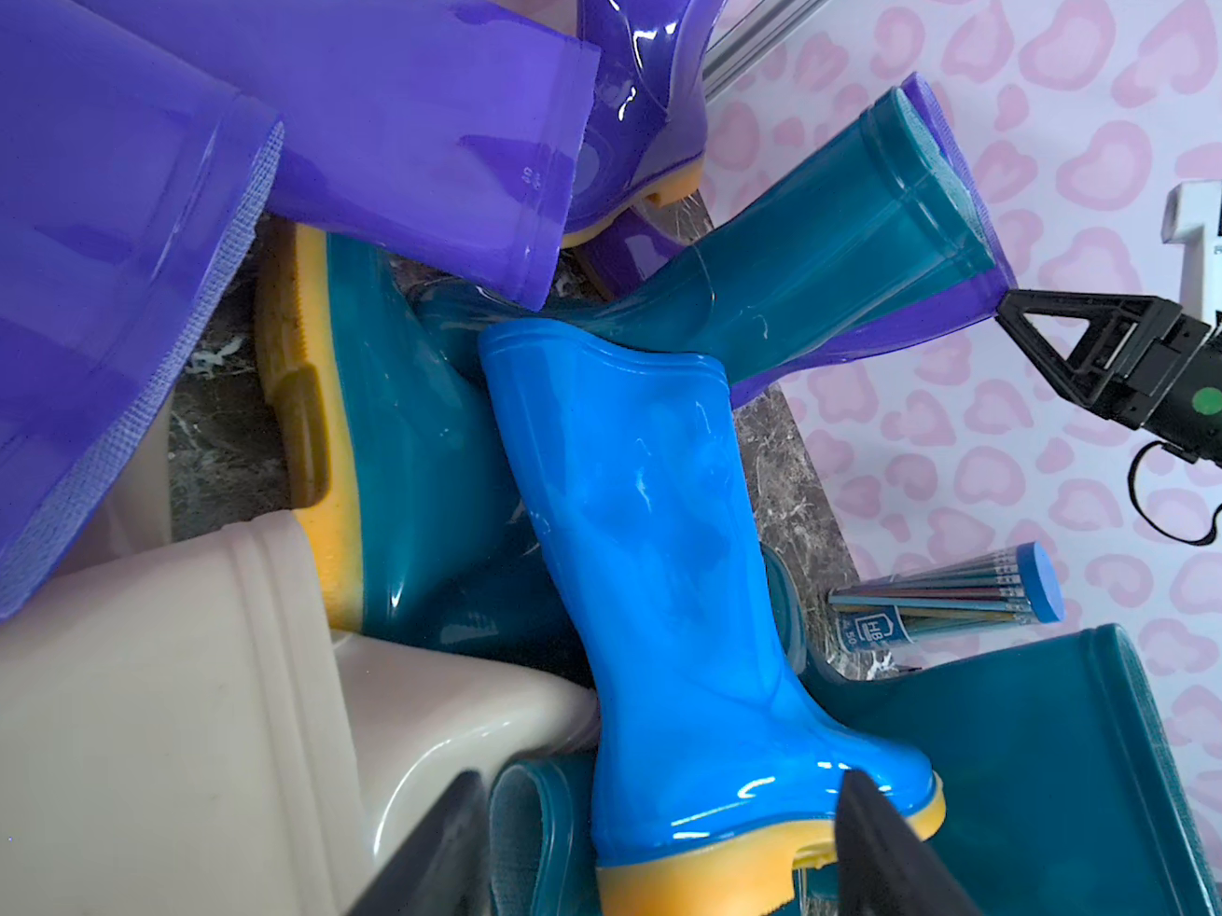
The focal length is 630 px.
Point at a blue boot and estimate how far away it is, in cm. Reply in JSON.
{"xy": [726, 760], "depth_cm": 25.0}
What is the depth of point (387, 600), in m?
0.27
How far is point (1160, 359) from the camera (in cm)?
35.3
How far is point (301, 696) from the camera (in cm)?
17.4
